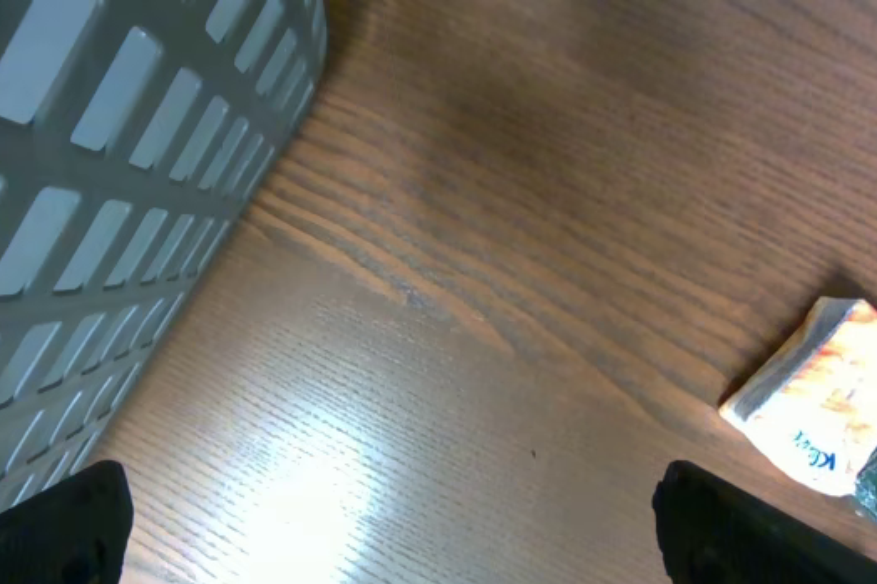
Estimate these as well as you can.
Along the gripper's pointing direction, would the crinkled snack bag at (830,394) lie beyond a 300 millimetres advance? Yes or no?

No.

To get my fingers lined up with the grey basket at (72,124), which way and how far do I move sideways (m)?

0.066 metres to the left.

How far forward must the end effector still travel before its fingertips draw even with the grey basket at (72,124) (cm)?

Roughly 4.9 centimetres.

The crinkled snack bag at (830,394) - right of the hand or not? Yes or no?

Yes.

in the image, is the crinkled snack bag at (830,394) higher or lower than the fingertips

Higher.

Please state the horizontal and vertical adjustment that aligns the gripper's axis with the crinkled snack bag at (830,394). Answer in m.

0.192 metres to the right, 0.066 metres down.

